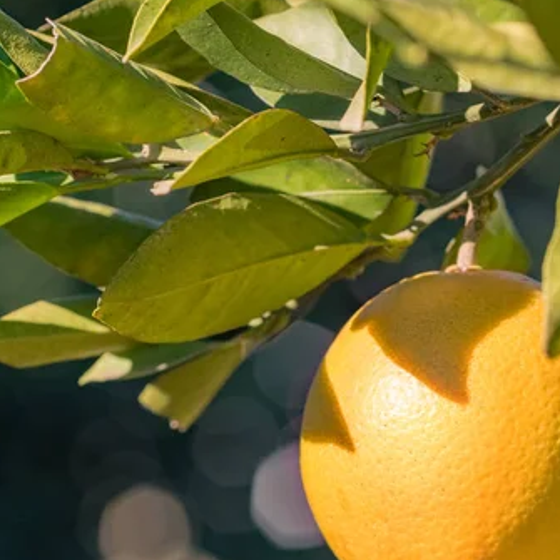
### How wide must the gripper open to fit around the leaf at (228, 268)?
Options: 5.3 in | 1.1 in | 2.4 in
1.1 in

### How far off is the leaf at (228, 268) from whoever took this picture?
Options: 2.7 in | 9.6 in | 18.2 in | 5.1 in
18.2 in

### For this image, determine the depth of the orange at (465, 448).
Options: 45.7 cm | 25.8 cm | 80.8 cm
45.7 cm

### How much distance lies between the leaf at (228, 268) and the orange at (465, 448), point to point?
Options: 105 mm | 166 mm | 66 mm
66 mm

